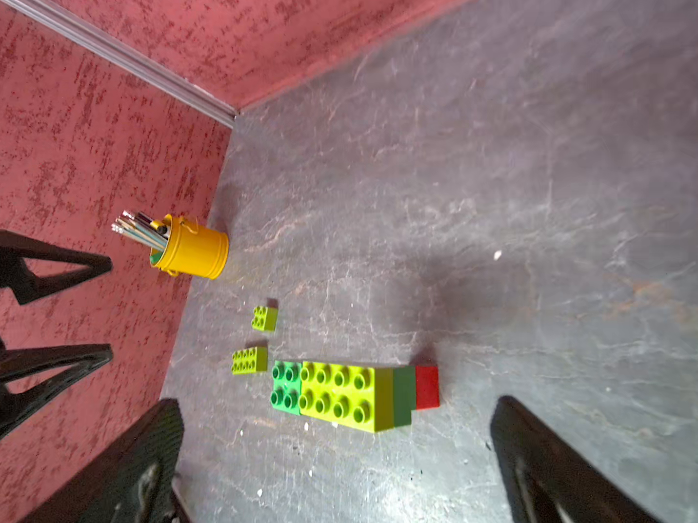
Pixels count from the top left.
Q1. Check the distance from my fingertips to the lime square brick located at (x=263, y=315).
A1. 405 millimeters, roughly.

